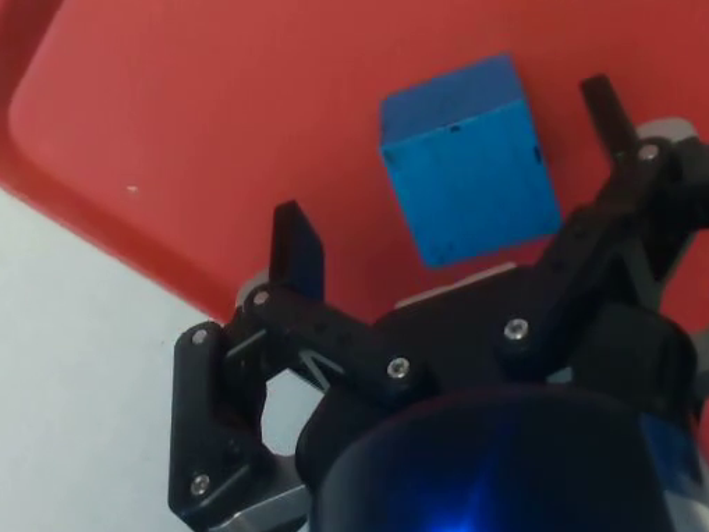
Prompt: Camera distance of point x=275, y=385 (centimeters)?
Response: About 39.9 centimetres.

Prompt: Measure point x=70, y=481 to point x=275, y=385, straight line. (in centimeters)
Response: Estimated: 13.2 centimetres.

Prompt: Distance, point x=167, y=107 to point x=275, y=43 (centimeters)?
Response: Around 5.1 centimetres, point to point.

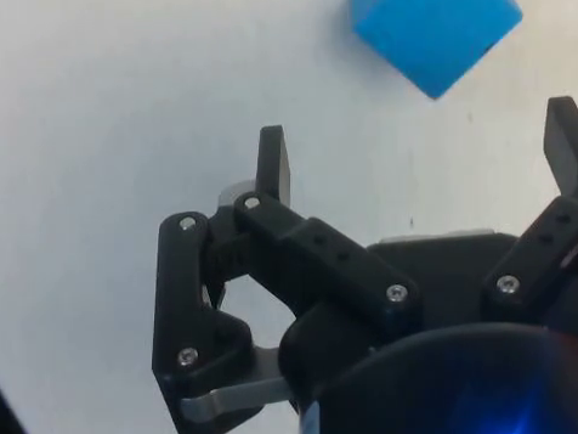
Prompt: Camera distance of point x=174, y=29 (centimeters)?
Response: About 36.3 centimetres.

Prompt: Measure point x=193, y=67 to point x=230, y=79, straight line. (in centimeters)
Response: Estimated: 1.9 centimetres.

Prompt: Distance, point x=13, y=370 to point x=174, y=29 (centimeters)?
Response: Around 26.9 centimetres, point to point.

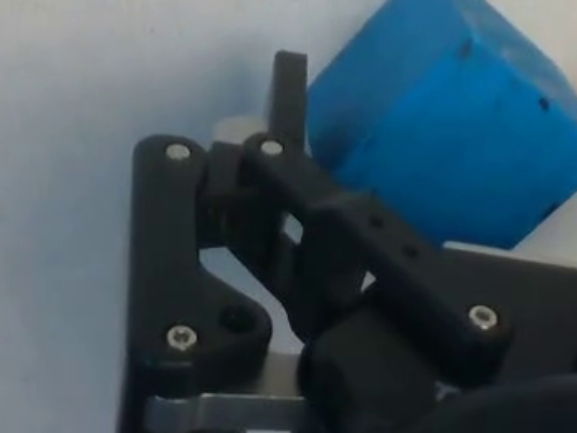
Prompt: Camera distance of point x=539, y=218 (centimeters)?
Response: About 23.6 centimetres.

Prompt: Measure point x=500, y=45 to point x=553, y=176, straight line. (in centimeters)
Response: Estimated: 3.2 centimetres.

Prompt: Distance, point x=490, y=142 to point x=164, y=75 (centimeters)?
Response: Around 9.1 centimetres, point to point.

